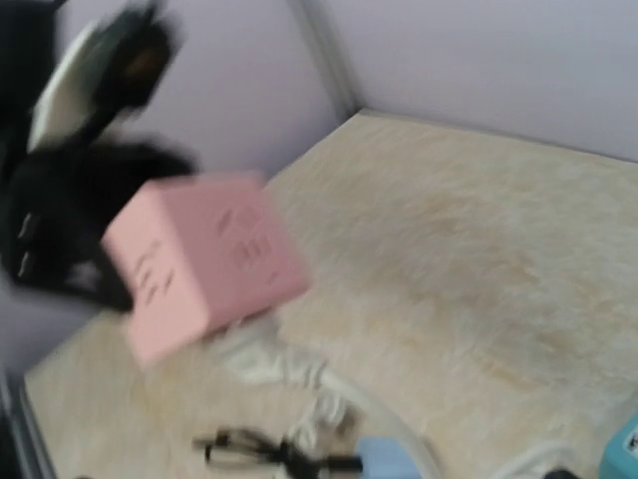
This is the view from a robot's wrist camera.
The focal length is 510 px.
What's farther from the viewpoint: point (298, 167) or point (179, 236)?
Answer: point (298, 167)
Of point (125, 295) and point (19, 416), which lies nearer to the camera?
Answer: point (125, 295)
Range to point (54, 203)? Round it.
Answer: around 8 inches
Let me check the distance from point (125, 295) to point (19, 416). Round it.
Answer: around 22 inches
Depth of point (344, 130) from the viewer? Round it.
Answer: around 34 inches
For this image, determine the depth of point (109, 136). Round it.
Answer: around 10 inches
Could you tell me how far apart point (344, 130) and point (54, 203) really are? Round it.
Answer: around 27 inches
